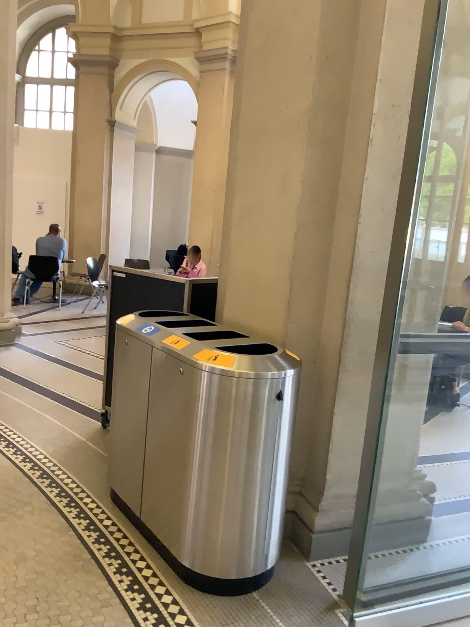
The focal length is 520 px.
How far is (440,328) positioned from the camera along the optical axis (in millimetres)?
2391

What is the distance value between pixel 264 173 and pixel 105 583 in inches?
79.7

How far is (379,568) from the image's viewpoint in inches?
96.5

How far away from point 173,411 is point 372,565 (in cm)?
122

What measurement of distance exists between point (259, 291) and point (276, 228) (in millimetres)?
343

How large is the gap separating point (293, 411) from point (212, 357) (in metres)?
0.73

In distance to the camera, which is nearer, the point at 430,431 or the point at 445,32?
the point at 445,32

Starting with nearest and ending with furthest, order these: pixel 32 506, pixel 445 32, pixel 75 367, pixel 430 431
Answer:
1. pixel 445 32
2. pixel 32 506
3. pixel 430 431
4. pixel 75 367

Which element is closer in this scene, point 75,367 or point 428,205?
point 428,205

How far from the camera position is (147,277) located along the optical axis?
343 cm

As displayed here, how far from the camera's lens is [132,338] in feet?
8.23

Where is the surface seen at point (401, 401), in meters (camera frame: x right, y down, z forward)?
(0.85, 0.46, 2.67)

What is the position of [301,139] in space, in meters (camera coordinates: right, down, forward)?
(0.30, -0.80, 2.42)

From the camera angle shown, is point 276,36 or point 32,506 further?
point 32,506

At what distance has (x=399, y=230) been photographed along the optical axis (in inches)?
76.1

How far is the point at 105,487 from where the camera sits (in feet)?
9.61

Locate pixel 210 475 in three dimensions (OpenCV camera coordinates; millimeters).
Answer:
(-103, 659, 2100)

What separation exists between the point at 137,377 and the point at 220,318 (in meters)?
0.86

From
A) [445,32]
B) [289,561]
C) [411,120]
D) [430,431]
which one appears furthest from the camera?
[430,431]

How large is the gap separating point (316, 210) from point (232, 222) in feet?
1.79

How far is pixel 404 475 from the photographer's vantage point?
2.74m

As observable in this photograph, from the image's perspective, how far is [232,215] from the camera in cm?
284

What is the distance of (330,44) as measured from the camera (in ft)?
7.65
